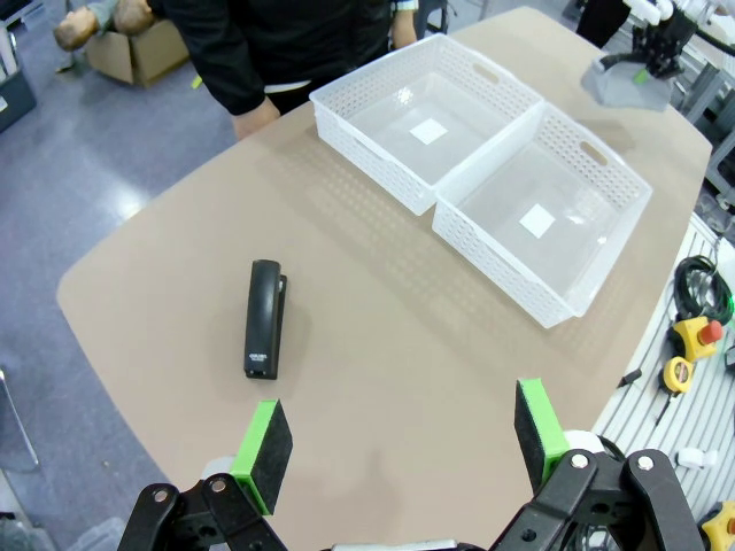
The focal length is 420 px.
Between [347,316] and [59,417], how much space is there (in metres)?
1.38

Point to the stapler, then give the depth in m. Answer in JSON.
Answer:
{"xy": [262, 318], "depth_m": 0.398}

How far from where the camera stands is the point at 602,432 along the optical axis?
56.2cm

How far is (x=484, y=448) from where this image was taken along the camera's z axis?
0.41m

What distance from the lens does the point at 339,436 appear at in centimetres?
40.3

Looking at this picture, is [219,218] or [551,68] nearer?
[219,218]

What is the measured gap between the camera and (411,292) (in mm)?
481

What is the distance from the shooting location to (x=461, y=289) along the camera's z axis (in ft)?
1.60

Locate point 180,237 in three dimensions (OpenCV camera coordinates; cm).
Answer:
(-23.3, -5.6, 48.1)

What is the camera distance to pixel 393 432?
0.41m

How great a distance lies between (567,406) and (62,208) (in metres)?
2.01

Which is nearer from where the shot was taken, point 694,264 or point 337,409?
point 337,409

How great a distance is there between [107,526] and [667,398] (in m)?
1.58

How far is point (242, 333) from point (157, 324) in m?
0.10

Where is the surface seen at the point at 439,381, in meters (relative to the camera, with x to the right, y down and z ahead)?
(0.076, 0.108, 0.438)

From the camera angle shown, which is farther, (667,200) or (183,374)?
(667,200)

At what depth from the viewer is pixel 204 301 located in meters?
0.45

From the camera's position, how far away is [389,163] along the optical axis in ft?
1.58

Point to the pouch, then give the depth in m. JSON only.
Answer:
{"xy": [626, 84], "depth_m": 0.576}
